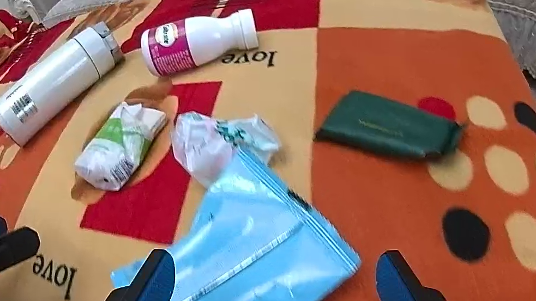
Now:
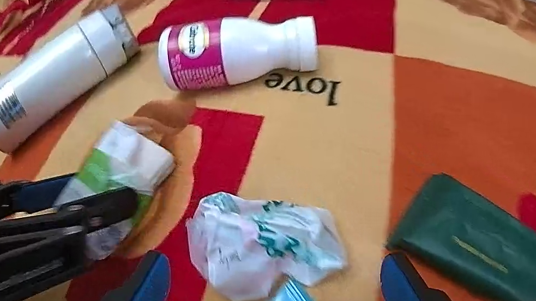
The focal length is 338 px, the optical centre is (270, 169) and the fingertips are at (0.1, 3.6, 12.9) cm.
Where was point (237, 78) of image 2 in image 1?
[201, 59]
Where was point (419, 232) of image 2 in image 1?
[334, 122]
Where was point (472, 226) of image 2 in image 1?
[374, 113]
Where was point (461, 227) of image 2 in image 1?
[364, 114]
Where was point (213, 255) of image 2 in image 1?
[189, 151]
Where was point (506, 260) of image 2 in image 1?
[402, 129]
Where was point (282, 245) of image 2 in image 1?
[233, 132]
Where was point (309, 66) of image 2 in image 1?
[253, 44]
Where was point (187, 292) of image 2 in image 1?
[174, 193]
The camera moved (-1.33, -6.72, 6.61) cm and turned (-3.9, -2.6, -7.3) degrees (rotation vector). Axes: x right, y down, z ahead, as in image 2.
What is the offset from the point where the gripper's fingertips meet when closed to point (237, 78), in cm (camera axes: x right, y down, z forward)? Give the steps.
Match in image 1: (201, 59)
Lens distortion: too large to triangulate
Depth ≈ 22.8 cm
Right of the camera ≈ -2.3 cm
Down from the camera ≈ -6.4 cm
Offset = (right, down, depth) − fingertips = (-2.3, -6.4, 22.8) − (0.1, 3.6, 12.9) = (-2.4, -10.0, 9.9) cm
Between the fingers? no
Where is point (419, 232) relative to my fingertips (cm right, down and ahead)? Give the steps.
Match in image 1: (334, 122)
Lens distortion: significant, but it mostly cancels in the depth
With the camera's turn undone = (334, 122) rotated by (3.9, 2.6, 7.3) degrees = (358, 107)
Disparity in y = 107 − 232 = -125 px
Pixels from centre = 107 − 169 = -62 px
Depth = (focal length × move down − pixels from centre × move ahead) ÷ disparity = (338 × (-6.72) − (-62) × 6.61) ÷ (-125) = (-2271.36 − (-409.82)) ÷ (-125) = -1861.54 ÷ (-125) = 14.9 cm
Right of the camera ≈ 7.2 cm
Down from the camera ≈ 3.0 cm
Offset = (right, down, depth) − fingertips = (7.2, 3.0, 14.9) − (0.1, 3.6, 12.9) = (7.1, -0.6, 2.0) cm
Between the fingers? no
